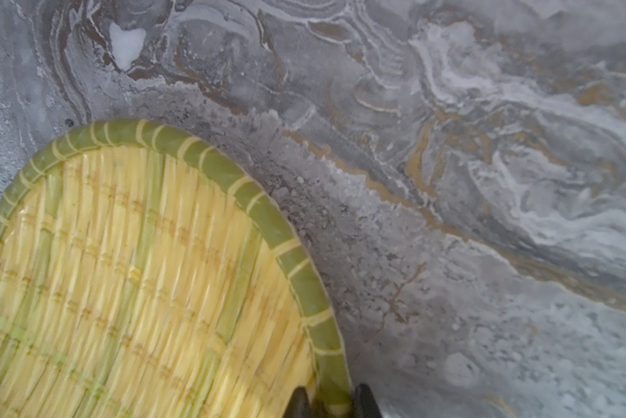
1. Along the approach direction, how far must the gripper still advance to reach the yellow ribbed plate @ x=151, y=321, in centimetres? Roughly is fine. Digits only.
4
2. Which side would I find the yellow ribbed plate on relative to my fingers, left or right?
left
